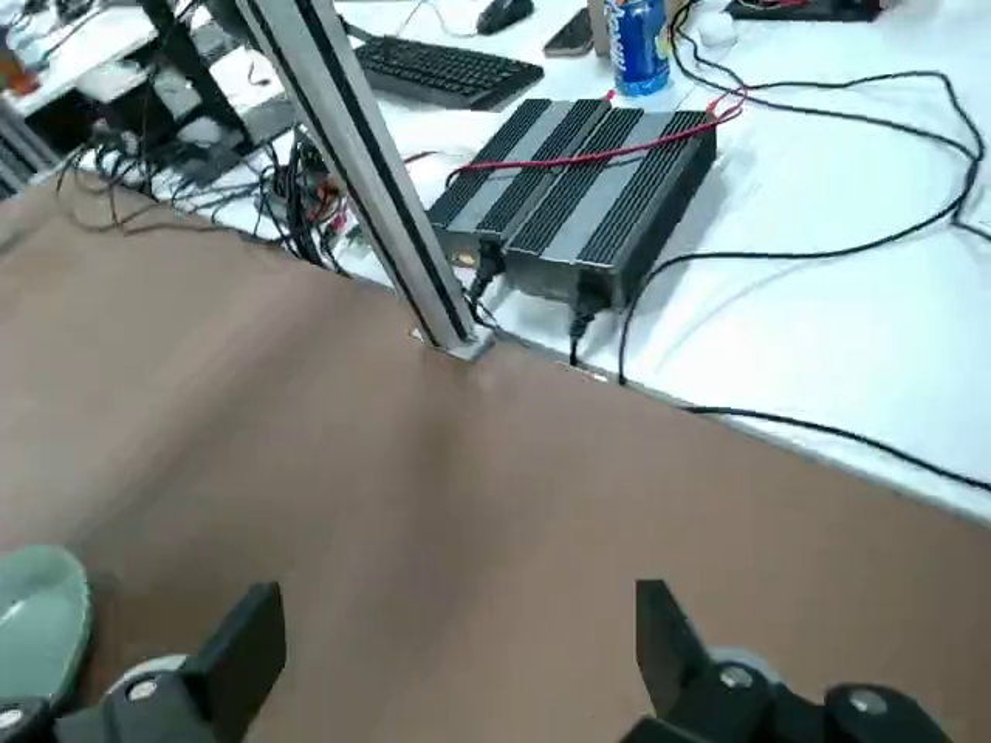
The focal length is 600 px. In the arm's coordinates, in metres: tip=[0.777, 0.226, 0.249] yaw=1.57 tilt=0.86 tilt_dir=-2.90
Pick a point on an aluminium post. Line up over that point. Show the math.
Aluminium post: at (372, 172)
Spot straight below the gripper: below the picture
Gap right in the picture ~ -0.092 m
Gap up in the picture ~ 0.309 m
Picture right, in the arm's axes = (cos(yaw), sin(yaw)) = (cos(1.57), sin(1.57)) = (0.001, 1.000)
Picture up, in the arm's axes = (-sin(yaw), cos(yaw)) = (-1.000, 0.001)
Move = gap right * picture right + gap up * picture up = -0.092 * (0.001, 1.000) + 0.309 * (-1.000, 0.001) = (-0.309, -0.092) m
New position = tip + move = (0.777, 0.226) + (-0.309, -0.092) = (0.468, 0.134) m
Distance to move = sqrt((-0.309)**2 + (-0.092)**2) = 0.322 m
Lined up before moving (within 0.02 m)? 0.322 >= 0.02, so no
